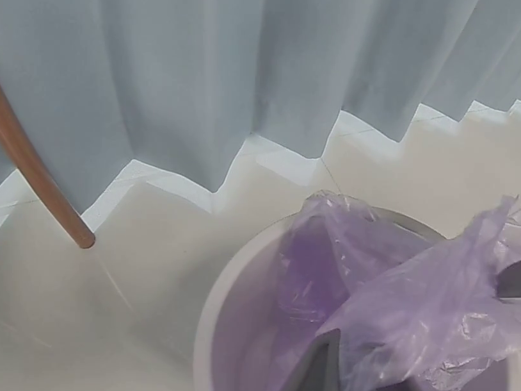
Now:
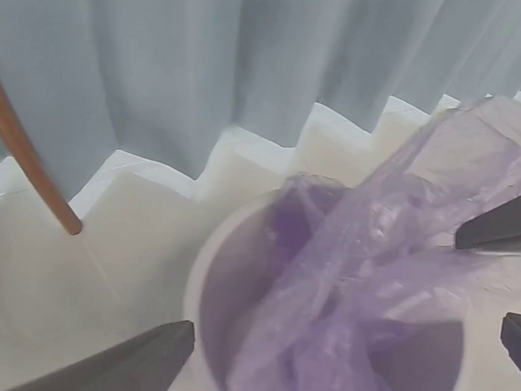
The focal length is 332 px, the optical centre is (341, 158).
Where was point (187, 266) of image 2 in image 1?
[205, 283]
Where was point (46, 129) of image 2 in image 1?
[56, 139]
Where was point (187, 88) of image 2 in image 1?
[206, 96]
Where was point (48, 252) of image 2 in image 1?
[61, 265]
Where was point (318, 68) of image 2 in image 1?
[345, 74]
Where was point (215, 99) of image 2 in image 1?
[235, 108]
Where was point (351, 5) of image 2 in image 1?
[378, 8]
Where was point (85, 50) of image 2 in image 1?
[97, 56]
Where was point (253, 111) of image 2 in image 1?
[275, 120]
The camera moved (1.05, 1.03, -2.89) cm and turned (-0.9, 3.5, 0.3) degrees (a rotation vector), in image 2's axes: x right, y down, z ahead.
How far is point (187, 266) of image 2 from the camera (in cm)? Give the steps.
Match in image 1: (205, 283)
Lens distortion: too large to triangulate
Estimated depth ≈ 43.4 cm
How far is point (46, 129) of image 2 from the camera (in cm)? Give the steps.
Match in image 1: (56, 139)
Lens distortion: too large to triangulate
Estimated depth ≈ 30.7 cm
